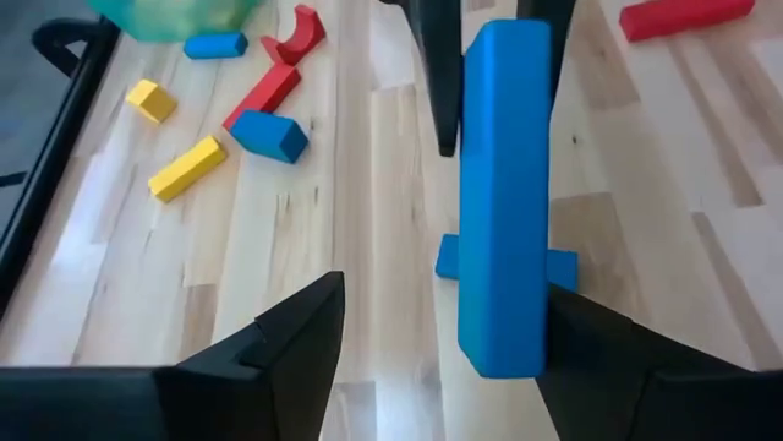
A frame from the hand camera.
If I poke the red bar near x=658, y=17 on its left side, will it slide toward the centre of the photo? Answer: No.
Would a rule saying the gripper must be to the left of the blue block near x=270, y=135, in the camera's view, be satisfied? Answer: No.
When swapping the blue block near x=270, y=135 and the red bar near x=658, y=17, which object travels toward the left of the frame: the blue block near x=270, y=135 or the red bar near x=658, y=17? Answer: The red bar.
